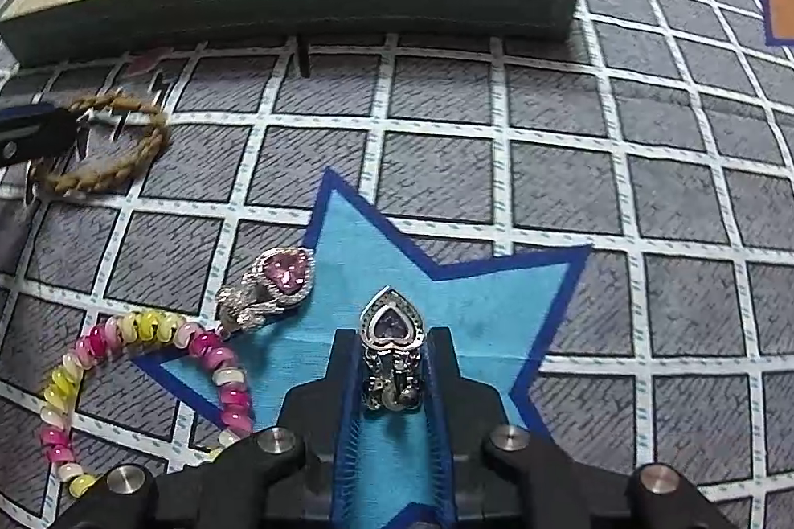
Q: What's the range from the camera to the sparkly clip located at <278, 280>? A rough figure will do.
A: about 0.14 m
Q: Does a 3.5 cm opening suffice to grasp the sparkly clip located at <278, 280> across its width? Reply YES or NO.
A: YES
